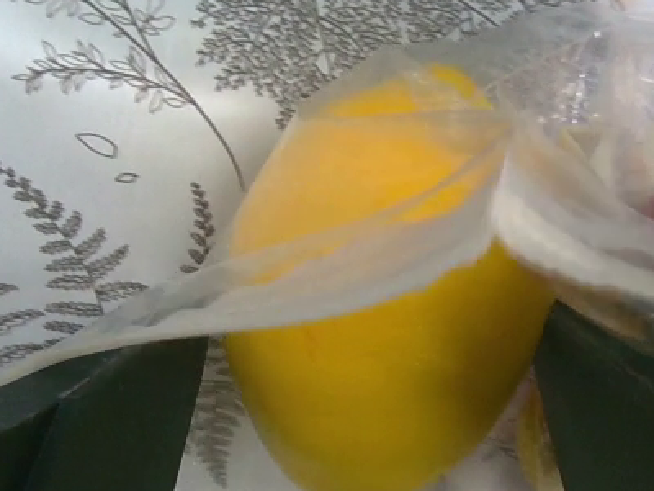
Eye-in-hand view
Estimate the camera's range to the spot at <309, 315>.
About 0.116 meters from the camera.
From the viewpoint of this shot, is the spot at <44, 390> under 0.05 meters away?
no
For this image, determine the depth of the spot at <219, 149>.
0.152 meters.
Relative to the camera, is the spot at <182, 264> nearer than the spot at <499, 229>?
no
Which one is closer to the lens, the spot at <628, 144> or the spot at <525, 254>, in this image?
The nearer one is the spot at <525, 254>.
